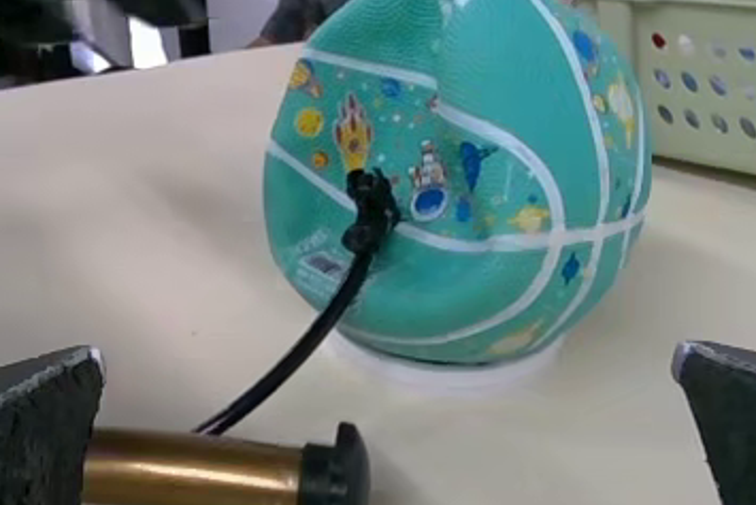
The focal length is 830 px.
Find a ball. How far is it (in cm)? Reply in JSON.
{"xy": [454, 79], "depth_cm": 32.2}
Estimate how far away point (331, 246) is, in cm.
35.5
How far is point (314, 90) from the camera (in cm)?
37.6
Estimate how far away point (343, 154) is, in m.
0.366
